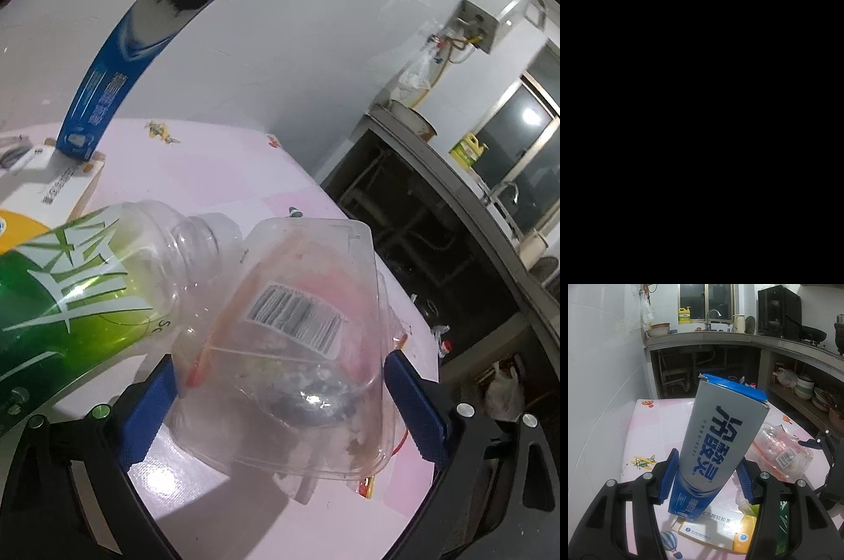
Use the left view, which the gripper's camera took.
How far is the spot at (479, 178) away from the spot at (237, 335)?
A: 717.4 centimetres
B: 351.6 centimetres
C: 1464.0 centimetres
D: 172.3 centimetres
D
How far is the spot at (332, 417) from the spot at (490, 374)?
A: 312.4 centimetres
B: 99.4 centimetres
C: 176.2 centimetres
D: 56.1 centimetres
B
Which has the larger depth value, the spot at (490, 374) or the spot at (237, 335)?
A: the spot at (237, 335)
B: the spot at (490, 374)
B
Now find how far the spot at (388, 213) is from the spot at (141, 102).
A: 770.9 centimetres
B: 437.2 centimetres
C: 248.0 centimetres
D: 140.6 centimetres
D
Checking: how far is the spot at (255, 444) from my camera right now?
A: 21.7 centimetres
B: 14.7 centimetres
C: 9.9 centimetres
C
